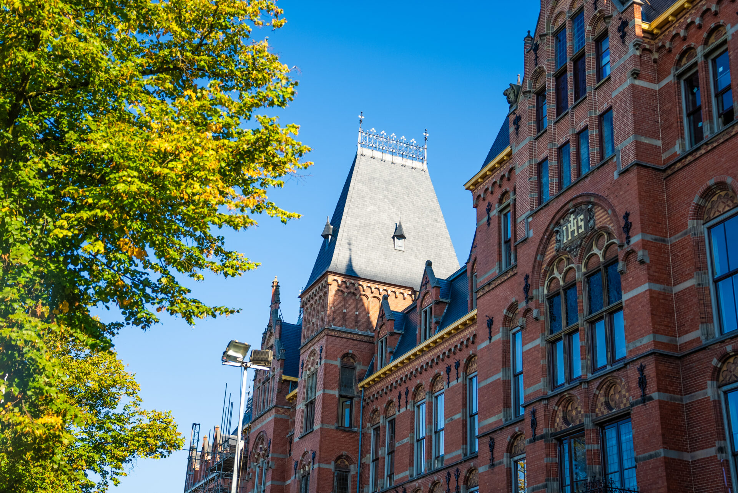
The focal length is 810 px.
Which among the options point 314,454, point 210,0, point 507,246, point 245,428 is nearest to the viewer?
point 210,0

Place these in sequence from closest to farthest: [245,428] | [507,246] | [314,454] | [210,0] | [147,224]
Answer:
1. [147,224]
2. [210,0]
3. [507,246]
4. [314,454]
5. [245,428]

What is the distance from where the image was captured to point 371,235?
145ft

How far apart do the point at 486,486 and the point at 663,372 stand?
28.1ft

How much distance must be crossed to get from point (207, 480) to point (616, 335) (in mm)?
52473

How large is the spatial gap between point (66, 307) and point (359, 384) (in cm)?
2371

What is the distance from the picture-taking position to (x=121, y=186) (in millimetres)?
14578

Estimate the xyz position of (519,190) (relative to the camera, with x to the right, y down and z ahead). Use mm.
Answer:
(4481, -1650, 24172)

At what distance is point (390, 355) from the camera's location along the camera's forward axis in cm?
3706

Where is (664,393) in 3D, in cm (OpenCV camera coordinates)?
(605, 301, 1666)

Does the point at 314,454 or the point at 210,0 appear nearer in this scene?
the point at 210,0

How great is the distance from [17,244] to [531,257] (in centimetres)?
1340

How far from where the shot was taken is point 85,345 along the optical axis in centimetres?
1630

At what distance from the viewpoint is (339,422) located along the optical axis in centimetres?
3872

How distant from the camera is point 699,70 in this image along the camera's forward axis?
60.2ft

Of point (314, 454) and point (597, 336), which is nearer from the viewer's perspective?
point (597, 336)

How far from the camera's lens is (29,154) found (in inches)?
599

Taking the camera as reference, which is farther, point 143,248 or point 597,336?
point 597,336

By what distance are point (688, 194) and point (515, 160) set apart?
7832mm

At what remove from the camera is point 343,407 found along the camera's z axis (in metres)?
39.2

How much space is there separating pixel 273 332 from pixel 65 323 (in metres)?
34.9

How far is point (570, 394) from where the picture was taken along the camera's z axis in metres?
19.7

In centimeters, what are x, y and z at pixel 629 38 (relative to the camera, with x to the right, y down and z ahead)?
(646, -516, 2022)
